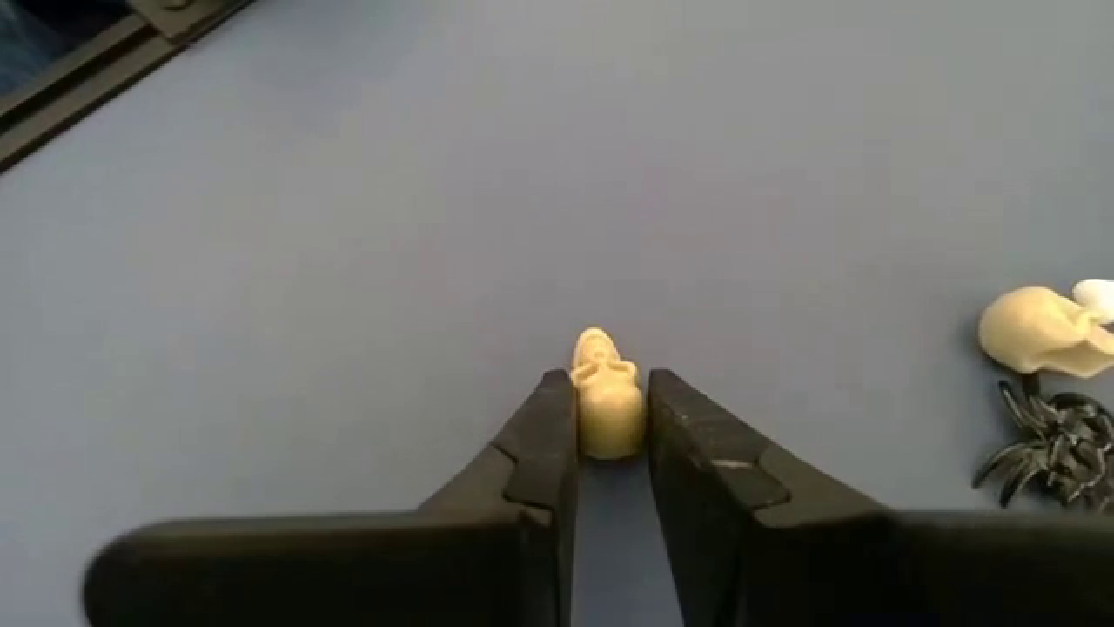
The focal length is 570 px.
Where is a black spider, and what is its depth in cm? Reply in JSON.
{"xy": [1045, 441], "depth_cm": 10.4}
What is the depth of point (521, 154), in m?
0.135
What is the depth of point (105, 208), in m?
0.133
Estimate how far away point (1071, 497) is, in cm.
10.2
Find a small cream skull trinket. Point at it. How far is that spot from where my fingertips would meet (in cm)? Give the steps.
Where the fingertips would meet: at (610, 407), depth ≈ 10.9 cm
Small cream skull trinket: at (608, 410), depth ≈ 9.8 cm
Ahead = object depth - fingertip depth = 9.8 - 10.9 = -1.1 cm
Right of the fingertips ≈ -0.1 cm
Down from the fingertips ≈ -0.1 cm
Total distance = √(ahead² + right² + down²) = √((-1.1)² + (-0.1)² + (-0.1)²) = 1.1 cm
